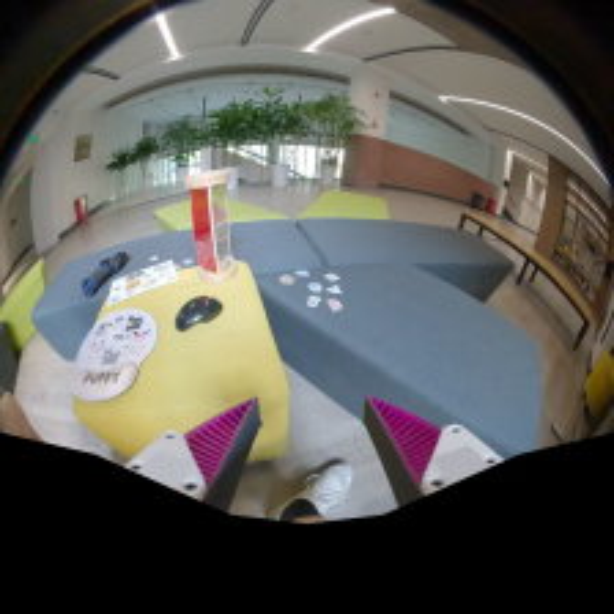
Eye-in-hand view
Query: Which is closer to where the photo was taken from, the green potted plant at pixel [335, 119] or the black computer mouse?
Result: The black computer mouse, I think.
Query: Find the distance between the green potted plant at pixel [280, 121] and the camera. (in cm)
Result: That's 317.6cm.
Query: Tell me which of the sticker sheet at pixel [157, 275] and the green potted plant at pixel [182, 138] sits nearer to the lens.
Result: Closer: the sticker sheet
